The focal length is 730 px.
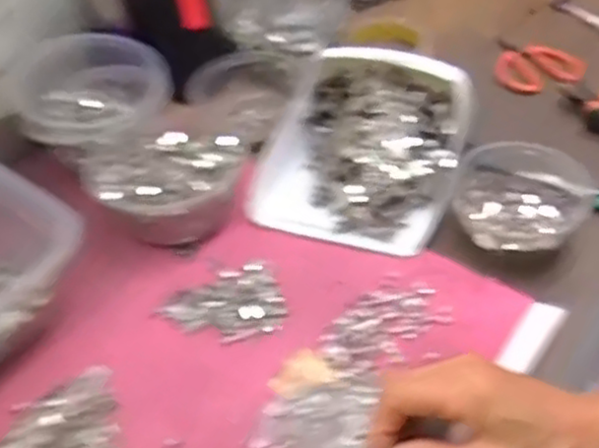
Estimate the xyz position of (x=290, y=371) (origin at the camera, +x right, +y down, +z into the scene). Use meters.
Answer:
(-0.005, 0.097, 0.497)

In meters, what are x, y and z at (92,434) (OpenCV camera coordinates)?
(-0.123, 0.127, 0.482)

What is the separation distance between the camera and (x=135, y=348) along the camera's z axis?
0.527 m

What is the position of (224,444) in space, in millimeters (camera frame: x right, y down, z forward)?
(-44, 133, 468)

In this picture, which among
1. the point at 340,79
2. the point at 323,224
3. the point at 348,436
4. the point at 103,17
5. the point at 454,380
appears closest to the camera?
the point at 454,380

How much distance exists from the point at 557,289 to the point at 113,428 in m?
0.307

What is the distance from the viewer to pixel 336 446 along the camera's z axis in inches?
17.89

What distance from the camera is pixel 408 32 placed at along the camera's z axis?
2.554ft

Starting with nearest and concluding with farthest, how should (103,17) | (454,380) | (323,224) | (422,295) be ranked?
1. (454,380)
2. (422,295)
3. (323,224)
4. (103,17)

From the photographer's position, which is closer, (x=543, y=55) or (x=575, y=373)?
(x=575, y=373)

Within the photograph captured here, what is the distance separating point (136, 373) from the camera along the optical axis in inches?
20.24

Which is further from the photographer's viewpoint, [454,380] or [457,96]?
[457,96]

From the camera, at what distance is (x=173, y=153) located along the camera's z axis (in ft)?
1.998

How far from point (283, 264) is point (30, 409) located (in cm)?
18.7

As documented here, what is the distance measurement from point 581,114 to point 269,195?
307 mm

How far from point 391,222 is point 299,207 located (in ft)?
0.254

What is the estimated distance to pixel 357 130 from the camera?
0.616 metres

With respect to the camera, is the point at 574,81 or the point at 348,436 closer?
the point at 348,436

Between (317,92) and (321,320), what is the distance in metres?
0.226

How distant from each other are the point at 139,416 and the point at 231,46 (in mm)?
387

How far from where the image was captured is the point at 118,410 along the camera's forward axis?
49.5cm

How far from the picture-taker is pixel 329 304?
53.1 centimetres

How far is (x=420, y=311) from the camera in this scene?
0.516 meters
